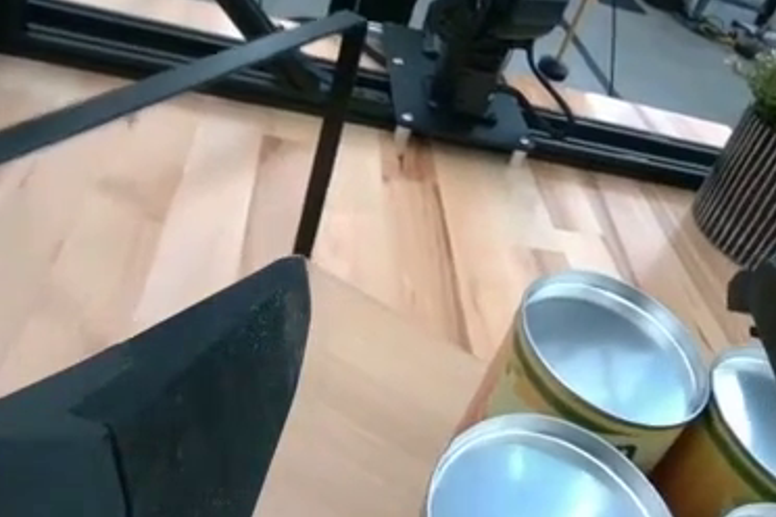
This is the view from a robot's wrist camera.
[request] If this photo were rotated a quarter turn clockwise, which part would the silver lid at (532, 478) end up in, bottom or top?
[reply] Bottom.
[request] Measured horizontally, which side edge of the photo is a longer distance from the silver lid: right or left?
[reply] Left.
